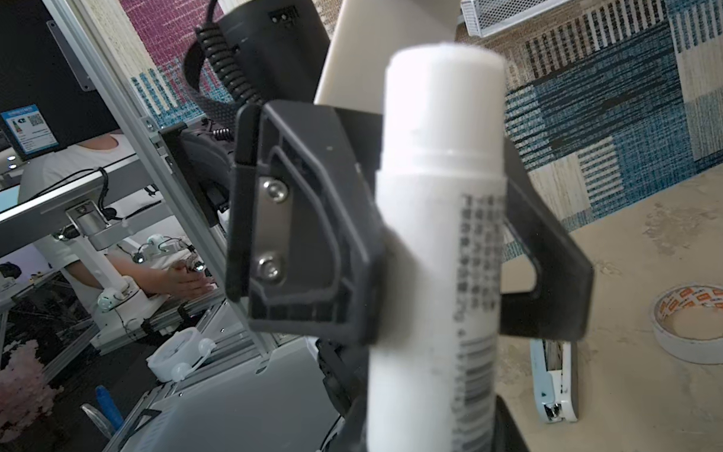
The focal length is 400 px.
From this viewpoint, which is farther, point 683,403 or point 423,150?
point 683,403

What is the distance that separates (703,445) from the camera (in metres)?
0.303

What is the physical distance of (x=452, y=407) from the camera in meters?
0.063

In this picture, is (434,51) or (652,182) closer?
(434,51)

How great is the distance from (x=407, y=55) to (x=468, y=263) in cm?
3.2

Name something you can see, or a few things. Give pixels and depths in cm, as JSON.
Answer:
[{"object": "glue stick", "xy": [434, 226], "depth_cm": 6.0}]

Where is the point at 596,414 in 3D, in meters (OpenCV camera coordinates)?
(0.232, 0.173, 0.373)

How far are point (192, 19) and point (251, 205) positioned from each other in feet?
2.068

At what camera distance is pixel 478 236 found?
0.060 metres

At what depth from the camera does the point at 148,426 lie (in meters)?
0.785

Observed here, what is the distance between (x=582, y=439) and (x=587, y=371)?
7.7 cm

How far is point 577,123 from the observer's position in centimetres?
65.1

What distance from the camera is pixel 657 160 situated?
2.161 feet

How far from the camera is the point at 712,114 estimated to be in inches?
24.57

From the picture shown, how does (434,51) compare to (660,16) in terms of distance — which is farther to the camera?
(660,16)

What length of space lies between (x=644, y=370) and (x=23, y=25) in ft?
3.289

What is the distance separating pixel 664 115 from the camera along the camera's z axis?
0.633 m

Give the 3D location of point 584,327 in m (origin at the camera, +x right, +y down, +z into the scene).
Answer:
(0.049, 0.021, 0.083)
